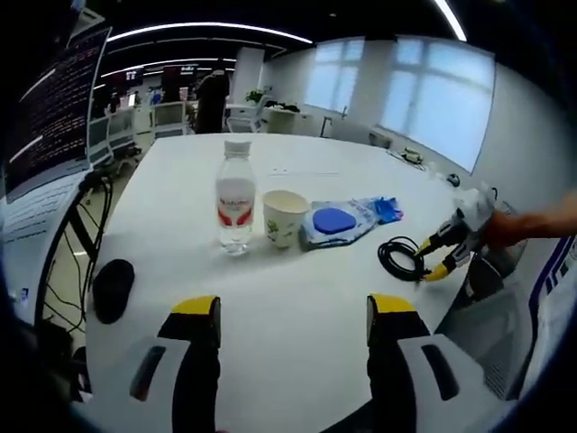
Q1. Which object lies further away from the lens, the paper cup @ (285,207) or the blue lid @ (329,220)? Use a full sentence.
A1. Given the paper cup @ (285,207) and the blue lid @ (329,220), the farther one from the lens is the blue lid.

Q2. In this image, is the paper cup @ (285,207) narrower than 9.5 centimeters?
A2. yes

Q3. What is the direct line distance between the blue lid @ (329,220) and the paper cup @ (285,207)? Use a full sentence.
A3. The distance separating the blue lid @ (329,220) and the paper cup @ (285,207) is roughly 13.3 centimeters.

